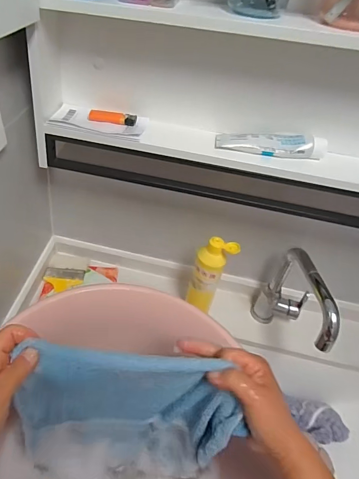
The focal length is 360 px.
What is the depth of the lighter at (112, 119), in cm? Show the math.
Edges: (88, 114), (136, 121)
Actual size ≈ 8.3 cm
Size in the image = sqrt((136 - 88)^2 + (121 - 114)^2) = 49 px
Distance = focal length * actual size / size in the image = 360 * 8.3 / 49 = 61.0 cm
